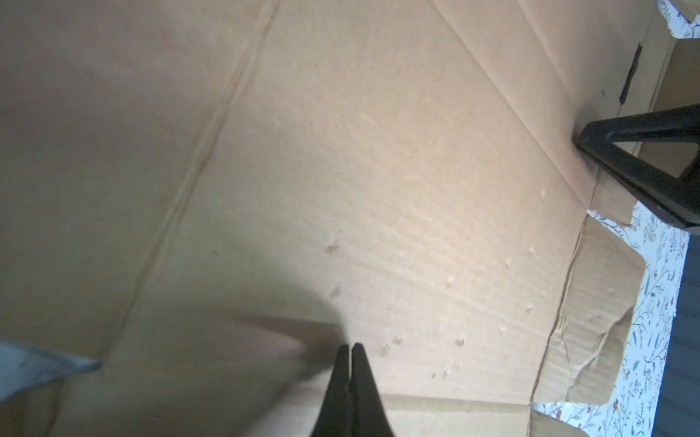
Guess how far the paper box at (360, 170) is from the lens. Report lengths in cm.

9.6 centimetres

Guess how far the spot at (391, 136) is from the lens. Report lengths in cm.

10.1 centimetres

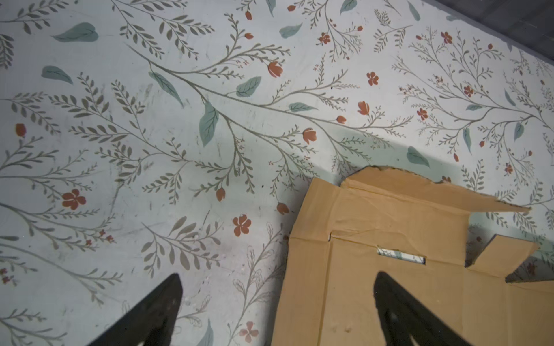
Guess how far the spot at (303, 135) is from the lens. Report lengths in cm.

19.7 centimetres

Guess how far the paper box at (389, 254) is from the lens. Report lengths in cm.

19.7 centimetres

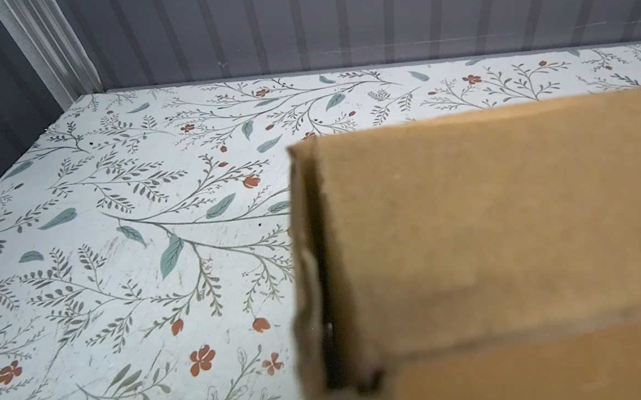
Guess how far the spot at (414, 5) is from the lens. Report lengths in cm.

43.2 centimetres

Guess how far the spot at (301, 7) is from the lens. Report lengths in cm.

45.0 centimetres

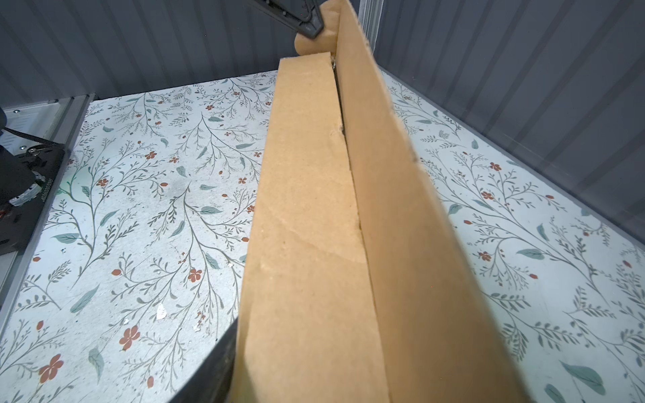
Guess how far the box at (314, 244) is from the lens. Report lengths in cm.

8.5 centimetres

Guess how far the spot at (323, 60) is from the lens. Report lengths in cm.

20.2 centimetres

